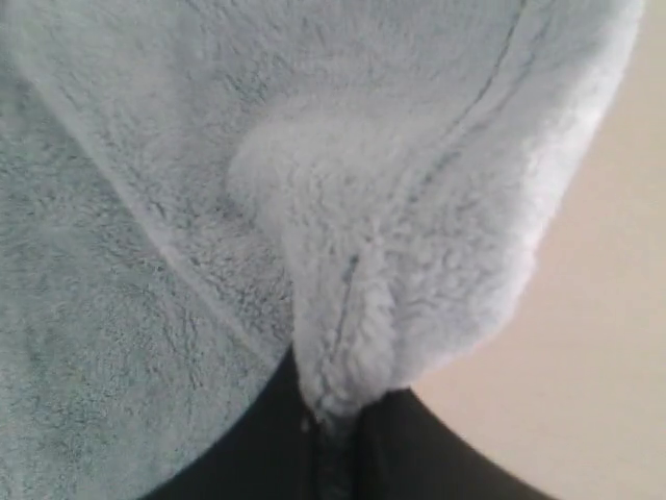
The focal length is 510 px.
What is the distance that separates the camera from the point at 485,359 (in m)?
0.157

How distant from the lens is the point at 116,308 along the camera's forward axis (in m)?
0.146

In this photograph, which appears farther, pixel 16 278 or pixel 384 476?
pixel 16 278

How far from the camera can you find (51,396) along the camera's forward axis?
0.492ft

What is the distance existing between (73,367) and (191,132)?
0.076m

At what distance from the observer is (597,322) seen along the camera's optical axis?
0.150 meters

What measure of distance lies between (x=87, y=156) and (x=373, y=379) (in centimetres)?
9.9

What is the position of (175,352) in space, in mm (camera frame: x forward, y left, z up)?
(144, 44, -35)

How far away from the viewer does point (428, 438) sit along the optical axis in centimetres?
7.4

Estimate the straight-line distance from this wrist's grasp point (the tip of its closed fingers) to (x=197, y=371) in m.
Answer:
0.044

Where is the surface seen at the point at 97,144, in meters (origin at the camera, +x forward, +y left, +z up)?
(0.138, 0.063, 0.022)

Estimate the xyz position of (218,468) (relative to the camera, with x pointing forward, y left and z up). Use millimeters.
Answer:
(65, 14, -30)

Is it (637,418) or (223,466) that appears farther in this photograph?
(637,418)

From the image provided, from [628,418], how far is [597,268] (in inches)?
1.92

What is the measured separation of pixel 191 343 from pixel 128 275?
26 mm

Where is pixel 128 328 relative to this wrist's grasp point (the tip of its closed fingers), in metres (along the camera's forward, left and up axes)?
(0.026, 0.057, 0.003)

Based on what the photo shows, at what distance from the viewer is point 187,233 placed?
0.451ft

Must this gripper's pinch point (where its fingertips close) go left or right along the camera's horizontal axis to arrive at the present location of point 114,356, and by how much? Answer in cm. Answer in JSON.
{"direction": "left", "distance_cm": 6.1}

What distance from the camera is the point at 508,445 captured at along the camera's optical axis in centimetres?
16.2

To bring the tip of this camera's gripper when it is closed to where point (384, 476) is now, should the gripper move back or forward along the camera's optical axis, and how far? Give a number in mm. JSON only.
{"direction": "back", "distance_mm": 57}

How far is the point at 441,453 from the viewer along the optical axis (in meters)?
0.070

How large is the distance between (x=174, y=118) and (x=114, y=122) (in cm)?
1.6

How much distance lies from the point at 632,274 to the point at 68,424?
0.167m

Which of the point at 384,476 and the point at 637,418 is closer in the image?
the point at 384,476

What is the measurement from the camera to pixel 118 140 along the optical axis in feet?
0.450
